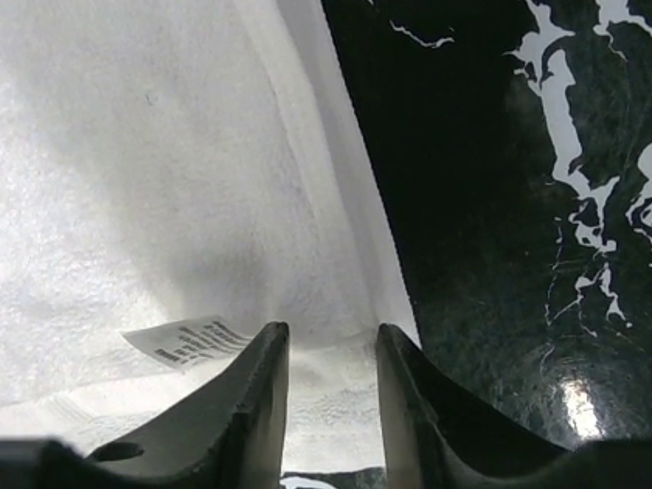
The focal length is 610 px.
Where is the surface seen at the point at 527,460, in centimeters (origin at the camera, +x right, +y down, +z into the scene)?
(2.3, 2.5, 6.9)

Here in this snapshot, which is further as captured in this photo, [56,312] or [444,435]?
[56,312]

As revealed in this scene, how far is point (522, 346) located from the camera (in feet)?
0.526

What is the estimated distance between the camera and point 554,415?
16.9 centimetres

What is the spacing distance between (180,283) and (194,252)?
0.010 m

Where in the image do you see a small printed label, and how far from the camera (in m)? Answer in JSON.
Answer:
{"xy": [190, 339], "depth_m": 0.165}

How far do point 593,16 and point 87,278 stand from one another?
13.4 centimetres

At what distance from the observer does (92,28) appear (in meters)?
0.137

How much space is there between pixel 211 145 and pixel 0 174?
0.184 feet

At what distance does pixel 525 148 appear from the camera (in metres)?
0.137

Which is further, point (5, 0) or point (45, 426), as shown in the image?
point (45, 426)

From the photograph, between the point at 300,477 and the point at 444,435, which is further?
the point at 300,477

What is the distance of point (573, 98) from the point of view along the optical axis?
131mm

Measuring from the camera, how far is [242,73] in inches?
5.27

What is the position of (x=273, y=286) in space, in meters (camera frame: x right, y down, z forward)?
(-0.013, 0.011, 0.154)

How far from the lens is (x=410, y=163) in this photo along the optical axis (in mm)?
142

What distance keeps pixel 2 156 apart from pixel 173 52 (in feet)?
0.174

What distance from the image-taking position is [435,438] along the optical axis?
0.261ft
